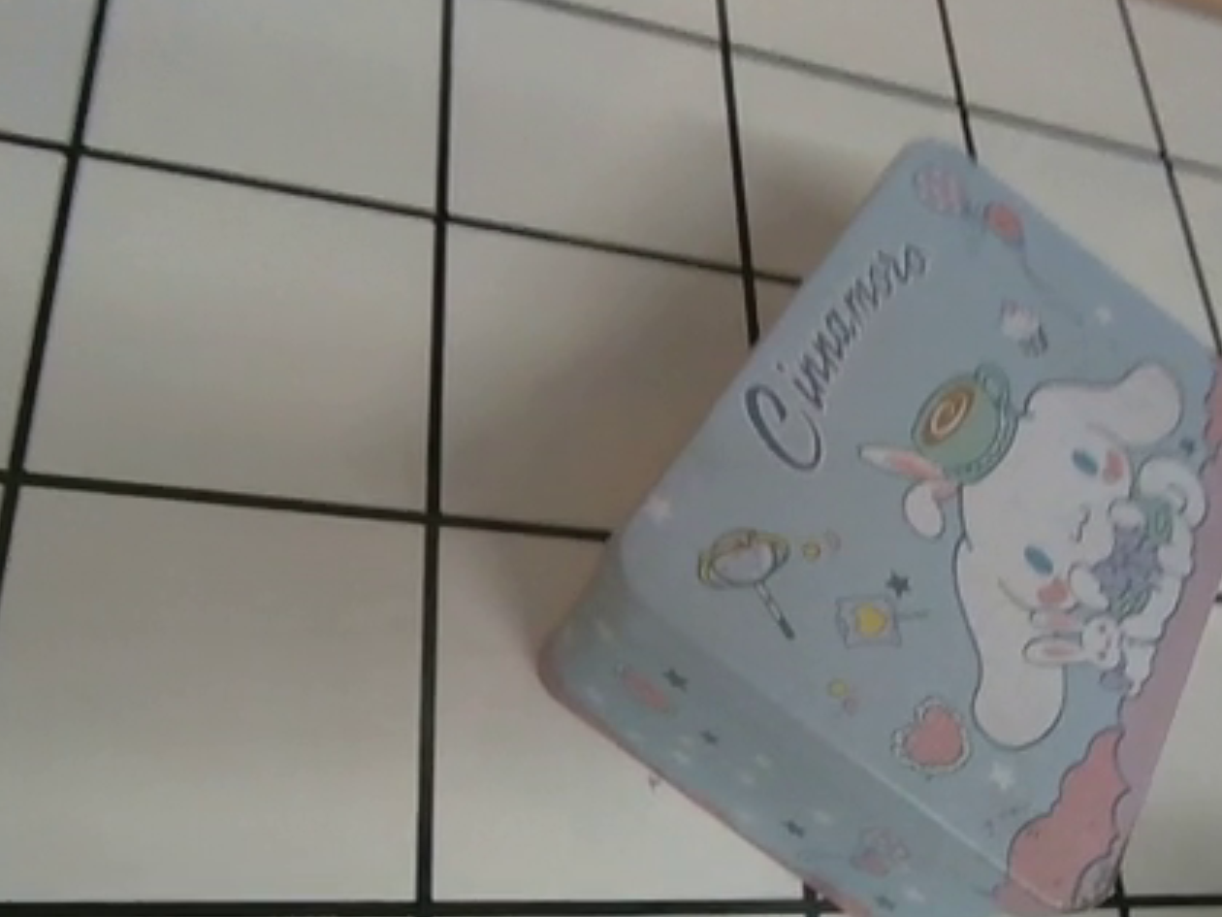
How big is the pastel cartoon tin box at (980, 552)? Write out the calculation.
Actual size ≈ 18.3 cm
Edges: (759, 849), (1160, 313)
Size in pixels = √((1160 − 759)² + (849 − 313)²) = 669 px
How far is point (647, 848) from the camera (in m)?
0.29
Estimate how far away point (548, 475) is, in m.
0.32
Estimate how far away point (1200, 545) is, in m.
0.29
